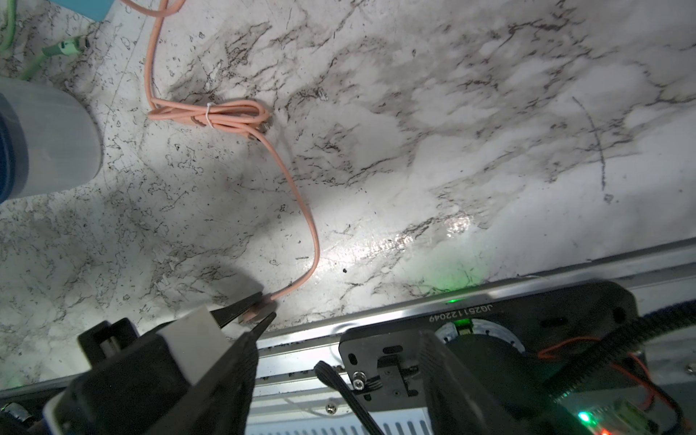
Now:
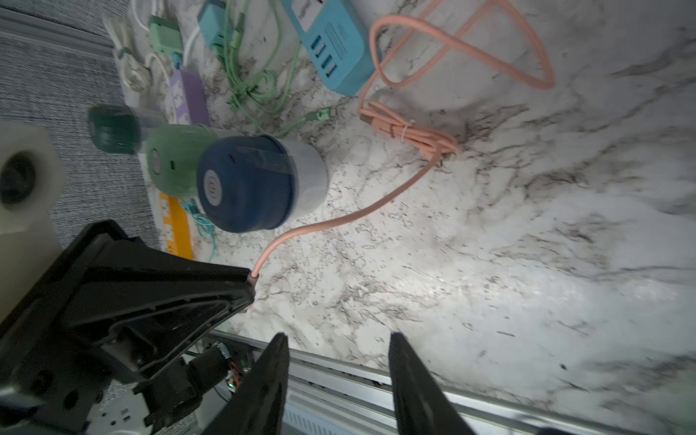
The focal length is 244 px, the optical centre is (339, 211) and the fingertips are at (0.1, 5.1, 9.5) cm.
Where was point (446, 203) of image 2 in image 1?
[228, 139]
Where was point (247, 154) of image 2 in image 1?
out of view
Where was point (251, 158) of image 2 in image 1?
out of view
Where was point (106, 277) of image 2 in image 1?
out of view
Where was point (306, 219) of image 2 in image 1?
[88, 193]
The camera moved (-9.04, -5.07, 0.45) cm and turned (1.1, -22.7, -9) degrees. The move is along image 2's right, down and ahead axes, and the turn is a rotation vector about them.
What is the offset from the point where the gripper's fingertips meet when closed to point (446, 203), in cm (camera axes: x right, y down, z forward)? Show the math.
In image 1: (228, 139)
Lens distortion: small
With the camera's turn undone = (228, 139) rotated by (-1.1, 22.7, 9) degrees = (342, 142)
Disparity in x = 342 − 446 = -104 px
Pixels from centre = 342 − 339 = 3 px
Depth = (focal length × move right − pixels from centre × move ahead) ÷ disparity = (244 × (-9.04) − 3 × 0.45) ÷ (-104) = (-2205.76 − 1.35) ÷ (-104) = -2207.11 ÷ (-104) = 21.2 cm
Right of the camera = (x − centre x) × depth ÷ focal length = (446 − 339) × 21.2 ÷ 244 = 9.3 cm
Down from the camera = (y − centre y) × depth ÷ focal length = (203 − 211) × 21.2 ÷ 244 = -0.7 cm
From the fingertips = (right, down, depth) − fingertips = (9.3, -0.7, 21.2) − (0.1, 5.1, 9.5) = (9.2, -5.8, 11.7) cm
Between the fingers? no
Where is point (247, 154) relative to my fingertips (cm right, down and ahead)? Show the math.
In image 1: out of view, so can't triangulate
Depth by eye ≈ 20.4 cm
Right of the camera ≈ -7.7 cm
Down from the camera ≈ -4.4 cm
From the fingertips = (right, down, depth) − fingertips = (-7.7, -4.4, 20.4) − (0.1, 5.1, 9.5) = (-7.8, -9.5, 10.9) cm
Between the fingers? no
